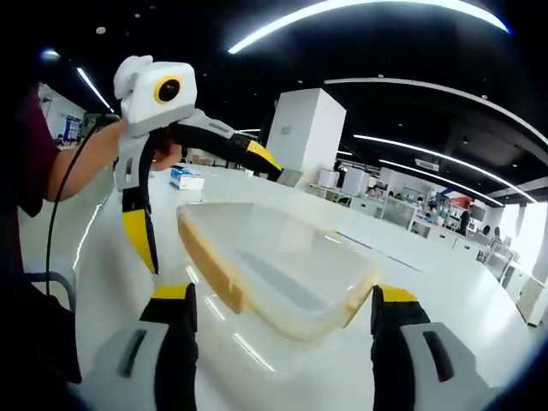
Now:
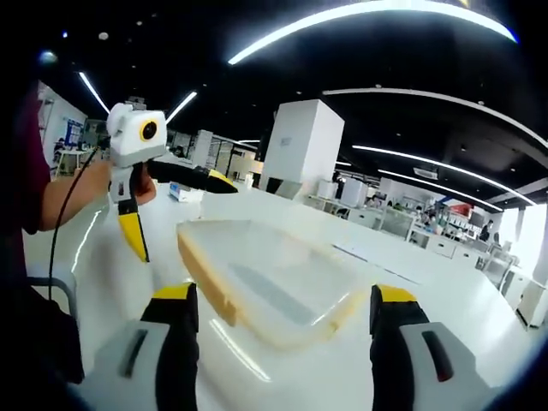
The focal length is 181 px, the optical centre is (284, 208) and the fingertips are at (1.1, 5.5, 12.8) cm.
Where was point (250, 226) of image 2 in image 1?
[254, 210]
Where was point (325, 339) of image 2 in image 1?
[340, 325]
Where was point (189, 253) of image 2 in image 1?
[191, 236]
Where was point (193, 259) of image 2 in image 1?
[195, 242]
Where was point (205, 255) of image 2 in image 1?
[209, 238]
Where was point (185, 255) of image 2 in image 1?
[186, 239]
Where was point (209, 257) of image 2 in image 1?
[212, 240]
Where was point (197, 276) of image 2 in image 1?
[199, 261]
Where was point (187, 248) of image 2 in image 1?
[188, 231]
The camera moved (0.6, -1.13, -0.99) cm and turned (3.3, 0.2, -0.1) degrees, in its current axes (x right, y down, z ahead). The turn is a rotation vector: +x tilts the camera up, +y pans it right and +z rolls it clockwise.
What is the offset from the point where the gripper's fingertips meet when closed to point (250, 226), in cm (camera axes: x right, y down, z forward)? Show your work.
Match in image 1: (254, 210)
Lens distortion: small
Corrected for the turn = (254, 210) rotated by (-3.3, -0.2, 0.1) degrees = (253, 220)
Parallax in y = 220 - 226 = -6 px, too small to triangulate
Estimated depth: about 24.3 cm
Right of the camera = (x - centre x) * depth / focal length = (250 - 284) * 24.3 / 181 = -4.6 cm
Down from the camera = (y - centre y) * depth / focal length = (226 - 208) * 24.3 / 181 = 2.4 cm
From the fingertips = (right, down, depth) - fingertips = (-4.6, 2.4, 24.3) - (1.1, 5.5, 12.8) = (-5.7, -3.1, 11.5) cm
Between the fingers? no
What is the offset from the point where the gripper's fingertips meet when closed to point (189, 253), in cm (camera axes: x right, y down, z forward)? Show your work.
Match in image 1: (191, 236)
Lens distortion: too large to triangulate
Estimated depth: about 14.5 cm
Right of the camera: about -8.6 cm
Down from the camera: about 4.1 cm
From the fingertips = (right, down, depth) - fingertips = (-8.6, 4.1, 14.5) - (1.1, 5.5, 12.8) = (-9.7, -1.4, 1.7) cm
Between the fingers? no
